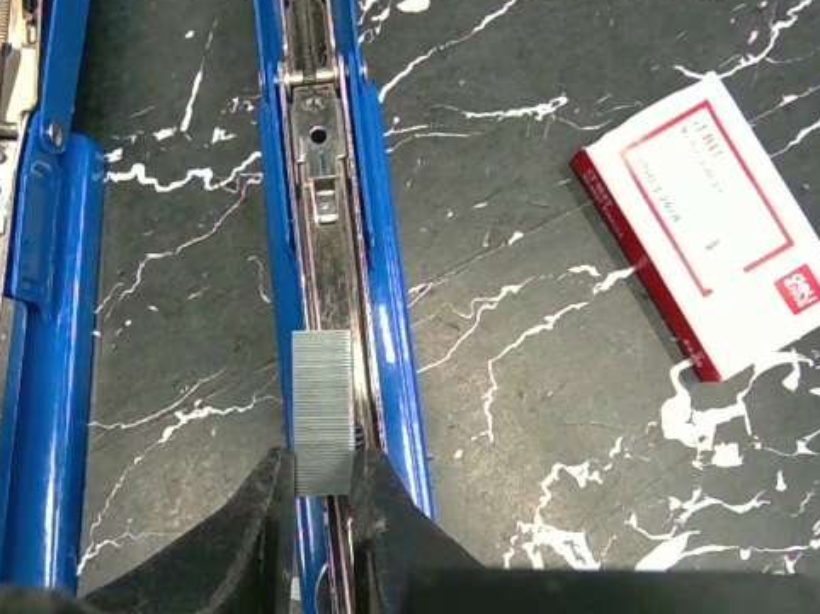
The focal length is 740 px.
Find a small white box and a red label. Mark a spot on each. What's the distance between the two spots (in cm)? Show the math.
Small white box: at (745, 284), depth ≈ 18.2 cm
Red label: at (800, 291), depth ≈ 18.1 cm
Offset across the image ≈ 1.3 cm
Depth offset = 18.2 - 18.1 = 0.1 cm
Distance = √(offset across the image² + depth offset²) = √(1.3² + 0.1²) = 1.3 cm
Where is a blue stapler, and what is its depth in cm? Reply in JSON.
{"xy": [19, 228], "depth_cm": 17.0}
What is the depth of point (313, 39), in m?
0.171
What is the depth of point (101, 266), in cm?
19.8
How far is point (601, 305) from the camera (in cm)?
19.4
